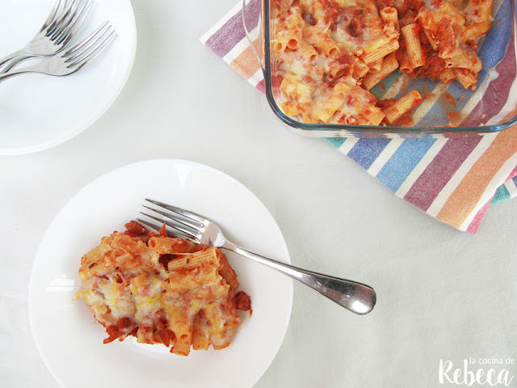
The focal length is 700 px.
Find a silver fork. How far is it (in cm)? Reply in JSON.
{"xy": [216, 238], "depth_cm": 54.2}
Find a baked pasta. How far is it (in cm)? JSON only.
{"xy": [161, 291], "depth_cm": 52.3}
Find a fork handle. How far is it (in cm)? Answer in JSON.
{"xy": [321, 283], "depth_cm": 52.0}
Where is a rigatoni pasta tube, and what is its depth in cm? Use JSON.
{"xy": [414, 44], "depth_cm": 55.6}
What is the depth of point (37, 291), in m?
0.535
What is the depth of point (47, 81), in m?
0.584
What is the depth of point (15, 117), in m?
0.575
